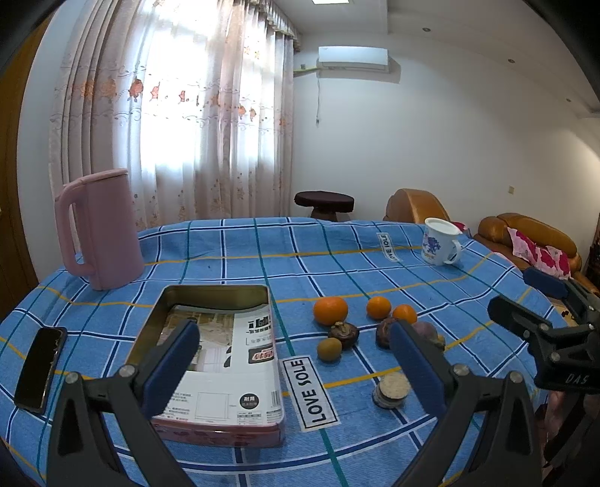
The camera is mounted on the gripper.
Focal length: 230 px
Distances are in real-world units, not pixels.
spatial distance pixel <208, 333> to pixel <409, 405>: 9.9 inches
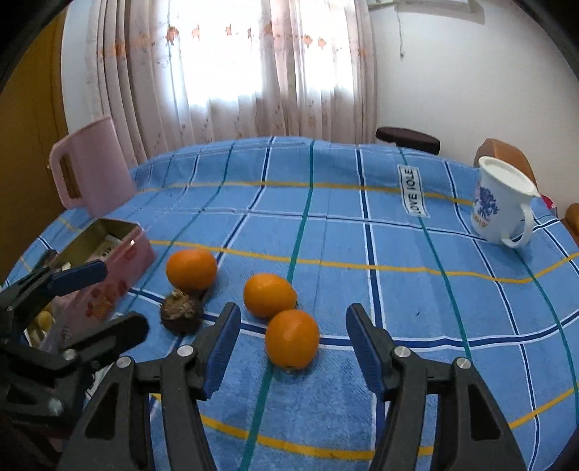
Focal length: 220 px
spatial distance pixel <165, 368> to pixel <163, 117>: 45.2 inches
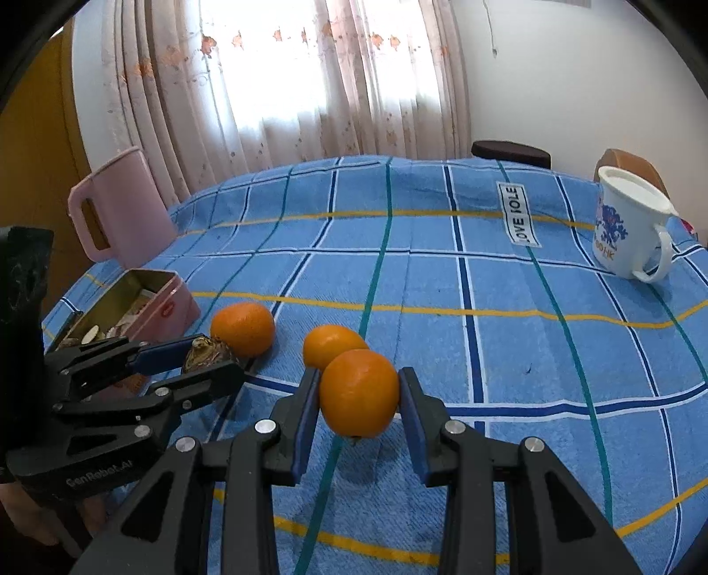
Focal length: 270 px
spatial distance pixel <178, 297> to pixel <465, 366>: 9.4 inches
